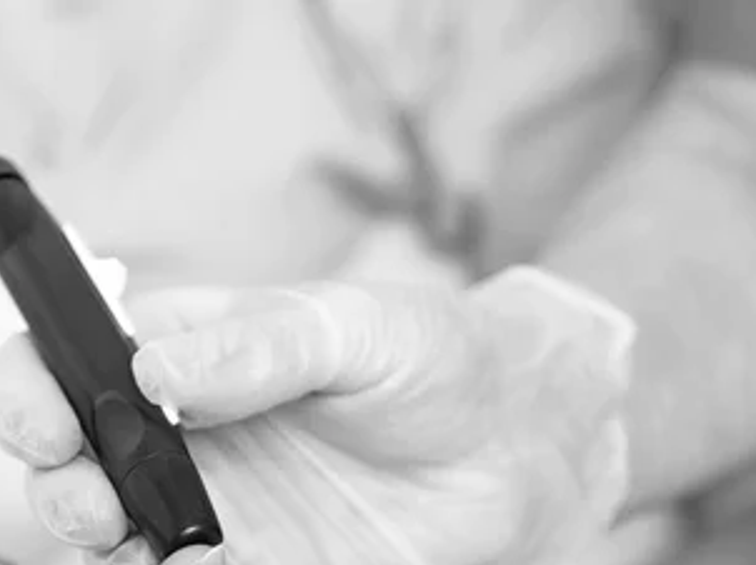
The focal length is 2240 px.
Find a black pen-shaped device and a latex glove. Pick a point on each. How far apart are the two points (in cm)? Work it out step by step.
Black pen-shaped device: pixel (88, 358), depth ≈ 51.4 cm
Latex glove: pixel (351, 436), depth ≈ 56.0 cm
Offset across the image ≈ 6.4 cm
Depth offset = 56.0 - 51.4 = 4.6 cm
Distance = √(offset across the image² + depth offset²) = √(6.4² + 4.6²) = 7.9 cm
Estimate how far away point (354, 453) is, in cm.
57.2
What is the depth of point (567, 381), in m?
0.601
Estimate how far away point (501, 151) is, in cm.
67.3
